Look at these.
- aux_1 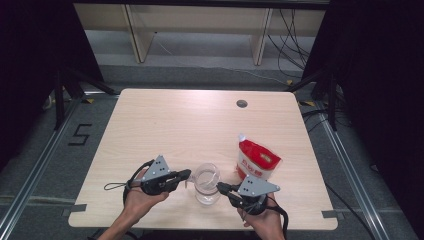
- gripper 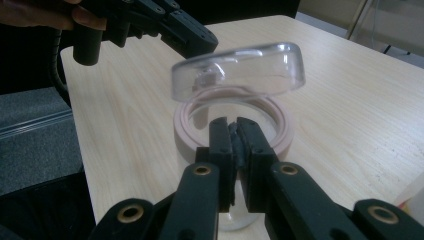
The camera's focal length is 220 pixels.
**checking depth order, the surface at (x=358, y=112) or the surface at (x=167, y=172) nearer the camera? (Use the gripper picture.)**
The surface at (x=167, y=172) is in front.

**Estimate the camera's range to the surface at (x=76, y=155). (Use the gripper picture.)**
Estimated at 105.0 cm.

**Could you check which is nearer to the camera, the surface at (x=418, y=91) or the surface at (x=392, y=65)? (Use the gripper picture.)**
The surface at (x=418, y=91).

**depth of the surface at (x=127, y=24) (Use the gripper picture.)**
14.2 cm from the camera.

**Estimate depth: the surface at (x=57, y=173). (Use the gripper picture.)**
Around 96.9 cm.

